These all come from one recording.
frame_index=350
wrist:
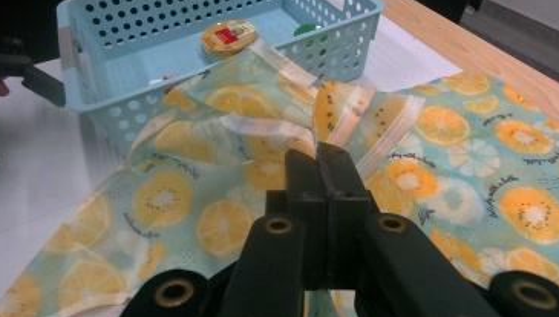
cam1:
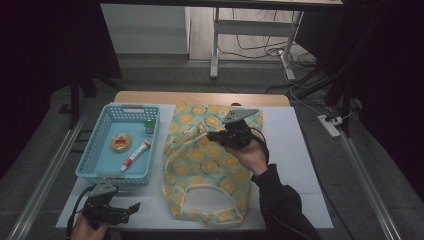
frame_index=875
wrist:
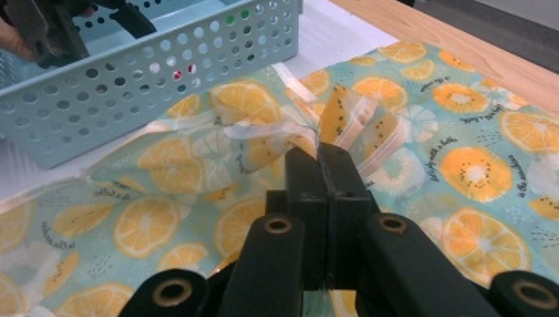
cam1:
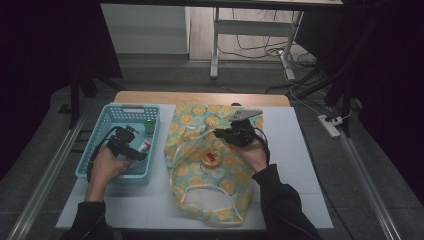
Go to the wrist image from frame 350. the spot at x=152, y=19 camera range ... 16.6 in.
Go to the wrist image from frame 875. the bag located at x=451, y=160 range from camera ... 9.8 in.
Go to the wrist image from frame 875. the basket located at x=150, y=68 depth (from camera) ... 10.8 in.
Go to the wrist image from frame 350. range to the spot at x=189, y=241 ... 10.4 in.
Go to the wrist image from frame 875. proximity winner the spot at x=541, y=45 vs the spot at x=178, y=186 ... The spot at x=178, y=186.
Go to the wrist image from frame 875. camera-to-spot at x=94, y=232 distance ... 9.5 in.
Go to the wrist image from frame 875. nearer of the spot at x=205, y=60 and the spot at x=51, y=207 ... The spot at x=51, y=207.
